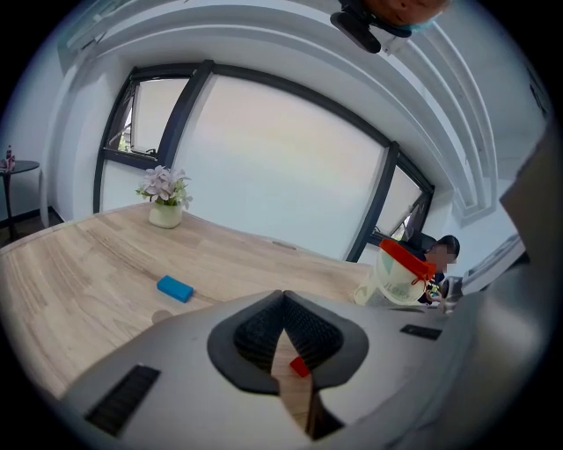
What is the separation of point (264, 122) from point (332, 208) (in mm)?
807

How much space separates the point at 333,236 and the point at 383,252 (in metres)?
0.773

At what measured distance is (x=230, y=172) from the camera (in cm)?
83.6

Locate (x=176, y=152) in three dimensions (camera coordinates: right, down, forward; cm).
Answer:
(-73.3, -49.5, 73.6)

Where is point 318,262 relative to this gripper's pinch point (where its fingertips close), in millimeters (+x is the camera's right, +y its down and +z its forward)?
(163, 124, 444)

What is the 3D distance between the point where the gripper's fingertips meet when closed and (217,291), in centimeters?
19.8

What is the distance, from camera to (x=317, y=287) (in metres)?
0.363

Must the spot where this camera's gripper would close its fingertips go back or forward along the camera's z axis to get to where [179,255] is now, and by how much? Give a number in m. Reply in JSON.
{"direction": "forward", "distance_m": 0.167}

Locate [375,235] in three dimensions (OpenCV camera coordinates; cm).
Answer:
(84.7, 12.5, 102.7)

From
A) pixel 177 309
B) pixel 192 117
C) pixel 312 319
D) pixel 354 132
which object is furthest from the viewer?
pixel 354 132

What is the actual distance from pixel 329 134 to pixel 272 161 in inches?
19.14

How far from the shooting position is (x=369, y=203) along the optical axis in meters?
1.010

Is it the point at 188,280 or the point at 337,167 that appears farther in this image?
the point at 337,167

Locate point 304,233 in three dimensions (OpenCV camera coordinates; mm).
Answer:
(194, 88, 1012)

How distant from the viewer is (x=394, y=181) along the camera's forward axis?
3.550 ft

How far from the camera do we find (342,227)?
1.047 m

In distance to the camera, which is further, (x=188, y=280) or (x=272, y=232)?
(x=272, y=232)

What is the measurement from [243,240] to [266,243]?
0.106 metres

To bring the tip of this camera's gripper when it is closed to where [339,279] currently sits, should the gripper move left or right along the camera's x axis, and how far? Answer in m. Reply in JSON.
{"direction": "right", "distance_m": 0.223}

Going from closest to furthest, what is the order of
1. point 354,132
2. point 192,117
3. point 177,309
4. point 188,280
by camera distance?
point 177,309
point 188,280
point 192,117
point 354,132

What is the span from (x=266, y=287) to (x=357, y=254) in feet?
3.328

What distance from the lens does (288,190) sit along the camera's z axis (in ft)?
3.001

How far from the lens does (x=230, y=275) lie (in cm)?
29.3

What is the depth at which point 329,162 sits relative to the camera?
35.51 inches

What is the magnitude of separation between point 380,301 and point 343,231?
2.792 feet

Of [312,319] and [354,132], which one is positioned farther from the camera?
[354,132]

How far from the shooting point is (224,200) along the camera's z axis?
0.875 metres
